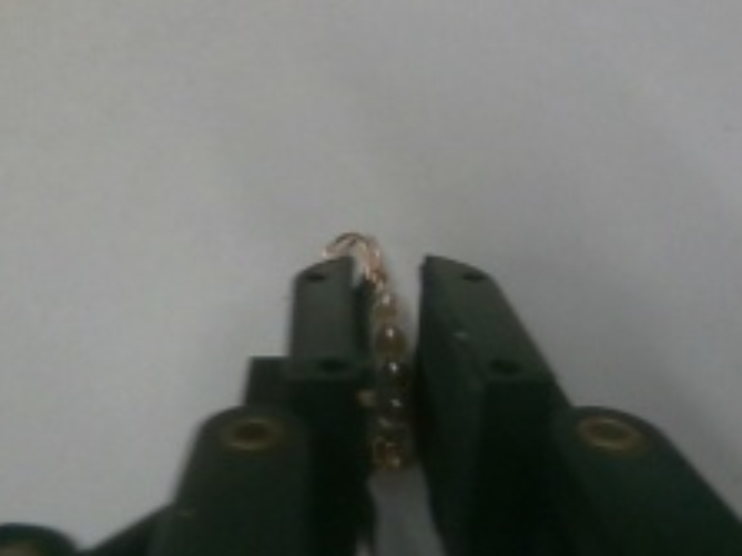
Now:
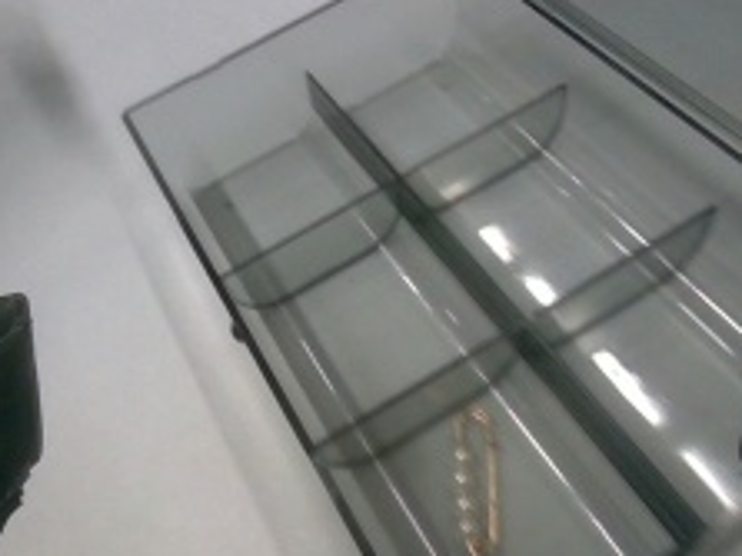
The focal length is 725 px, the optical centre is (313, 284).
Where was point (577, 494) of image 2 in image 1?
out of view
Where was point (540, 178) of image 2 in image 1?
out of view
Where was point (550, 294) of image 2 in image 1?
out of view
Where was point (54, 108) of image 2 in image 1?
out of view
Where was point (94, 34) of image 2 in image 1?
out of view
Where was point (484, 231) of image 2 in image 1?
out of view
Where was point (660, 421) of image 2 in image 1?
out of view
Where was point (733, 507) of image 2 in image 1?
out of view
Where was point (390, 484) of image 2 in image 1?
out of view
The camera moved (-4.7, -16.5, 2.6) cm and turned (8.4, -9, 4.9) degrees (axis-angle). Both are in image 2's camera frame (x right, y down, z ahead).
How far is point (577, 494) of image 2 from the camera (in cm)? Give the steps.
Match in image 1: out of view, so can't triangulate
Estimated depth ~ 17.5 cm
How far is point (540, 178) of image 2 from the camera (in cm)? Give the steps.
Match in image 1: out of view, so can't triangulate
Estimated depth ~ 22.7 cm
